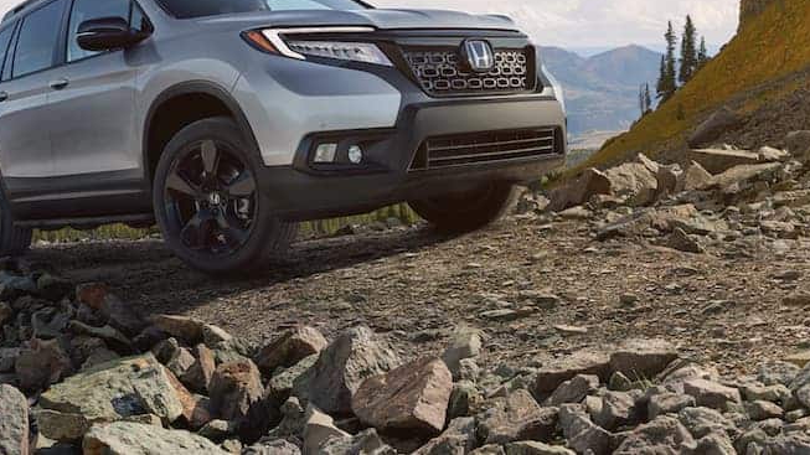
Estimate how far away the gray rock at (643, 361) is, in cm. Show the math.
Endpoints: (608, 358), (678, 358)
Actual size: about 29.7 cm
Apparent size = 678 - 608 = 70 px
Focal length: about 970 px
Distance = focal length * actual size / apparent size = 970 * 29.7 / 70 = 411.6 cm
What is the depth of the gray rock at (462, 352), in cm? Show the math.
Endpoints: (461, 326), (461, 378)
Actual size: about 26.1 cm
Apparent size = 378 - 326 = 52 px
Distance = focal length * actual size / apparent size = 970 * 26.1 / 52 = 486.9 cm
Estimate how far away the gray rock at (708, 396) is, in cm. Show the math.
Endpoints: (682, 388), (741, 400)
Actual size: about 21.9 cm
Apparent size = sqrt((741 - 682)^2 + (400 - 388)^2) = 60 px
Distance = focal length * actual size / apparent size = 970 * 21.9 / 60 = 354.1 cm
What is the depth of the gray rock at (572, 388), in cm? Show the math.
Endpoints: (545, 403), (598, 378)
Actual size: about 24.4 cm
Apparent size = sqrt((598 - 545)^2 + (403 - 378)^2) = 59 px
Distance = focal length * actual size / apparent size = 970 * 24.4 / 59 = 401.2 cm
